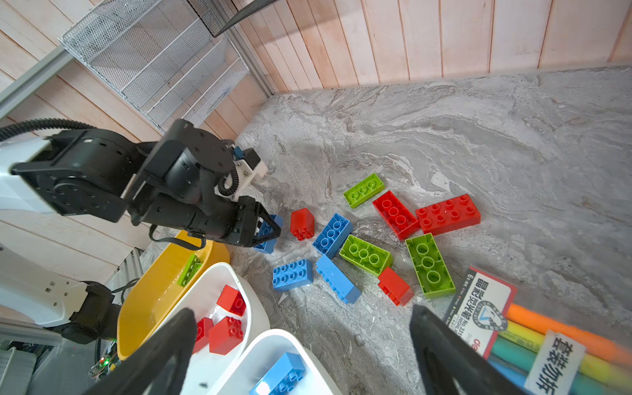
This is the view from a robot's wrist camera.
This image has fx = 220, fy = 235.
The direction from the green brick at (435, 280) to the white label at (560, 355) in the image: down or up?

down

The white label: which way does the blue brick at (341, 284) have to move to get there, right or left?

right

depth check: moving the blue brick at (341, 284) to the white label, does it go closer to the camera or farther from it?

closer

To reach the white label in this image, which way should the blue brick at (341, 284) go vertically?

down

Which direction, right or left, gets the green brick at (435, 280) over to the white label?

right

